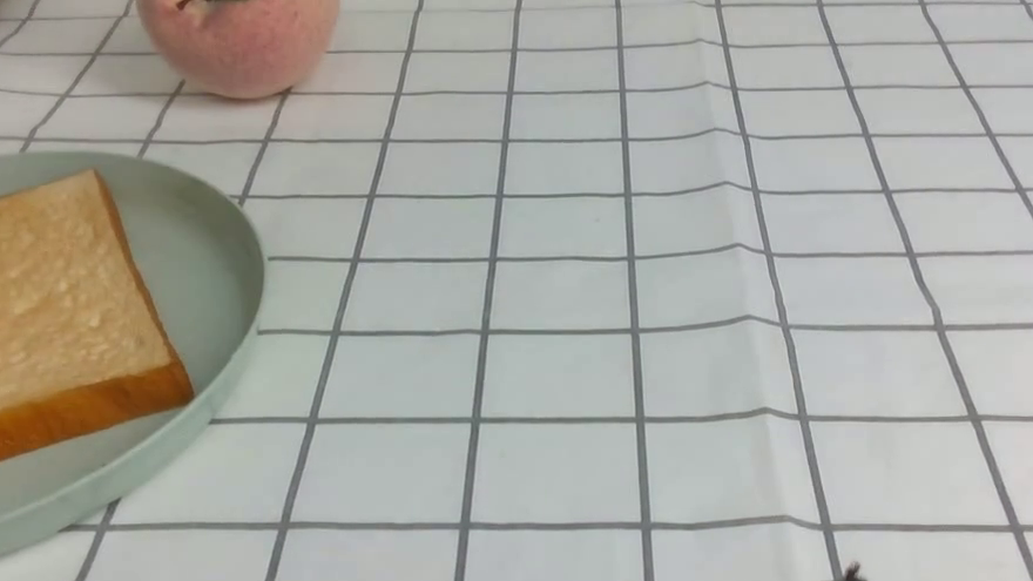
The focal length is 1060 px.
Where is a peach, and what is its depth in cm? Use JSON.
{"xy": [238, 19], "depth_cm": 42.9}
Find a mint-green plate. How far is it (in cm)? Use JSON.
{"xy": [208, 252], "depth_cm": 36.9}
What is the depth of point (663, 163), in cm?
41.4
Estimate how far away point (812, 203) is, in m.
0.390
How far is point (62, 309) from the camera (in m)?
0.316
